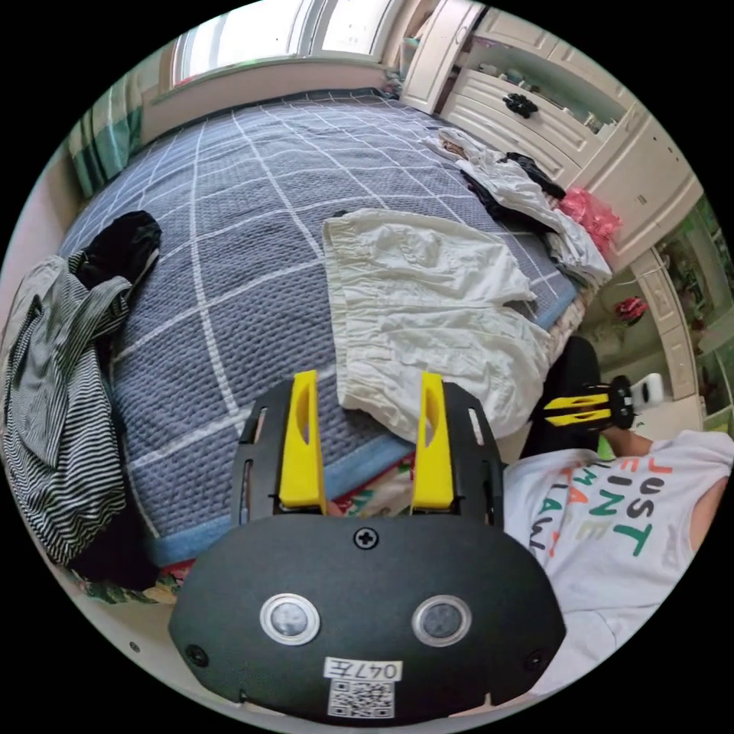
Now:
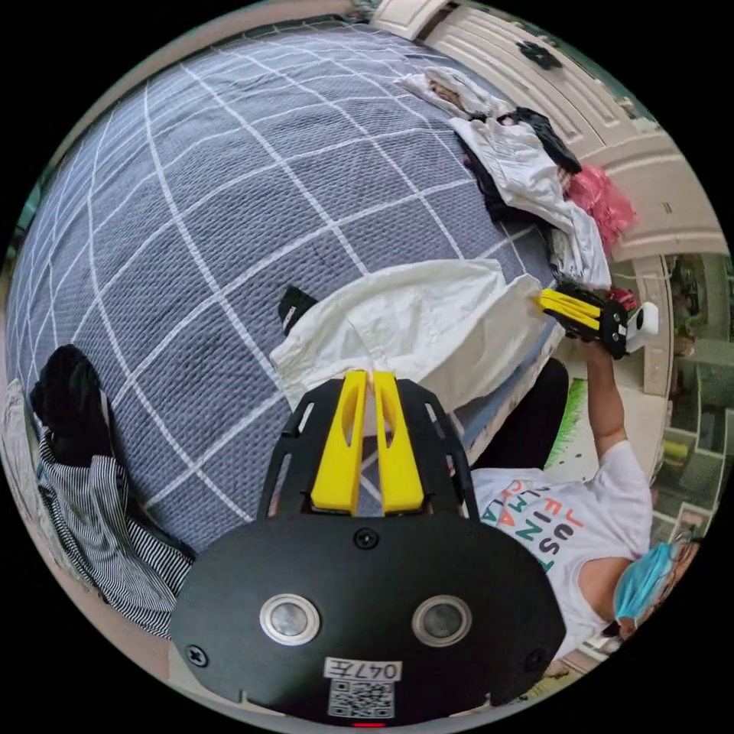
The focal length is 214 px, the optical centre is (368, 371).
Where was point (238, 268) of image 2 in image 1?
[309, 202]
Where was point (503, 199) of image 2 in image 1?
[497, 201]
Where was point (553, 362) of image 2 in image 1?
[575, 340]
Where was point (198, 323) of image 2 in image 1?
[271, 218]
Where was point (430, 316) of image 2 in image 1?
[448, 248]
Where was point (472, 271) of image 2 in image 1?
[480, 236]
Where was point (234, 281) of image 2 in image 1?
[305, 206]
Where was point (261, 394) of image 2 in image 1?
[304, 259]
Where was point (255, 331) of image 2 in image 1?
[313, 228]
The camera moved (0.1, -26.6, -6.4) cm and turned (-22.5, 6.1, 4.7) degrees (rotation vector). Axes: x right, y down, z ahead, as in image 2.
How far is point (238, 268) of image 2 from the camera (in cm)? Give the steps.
In image 1: (309, 202)
Lens distortion: too large to triangulate
Estimated depth ≈ 22.5 cm
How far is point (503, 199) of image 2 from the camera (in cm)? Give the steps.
In image 1: (497, 201)
Lens distortion: too large to triangulate
Estimated depth ≈ 29.1 cm
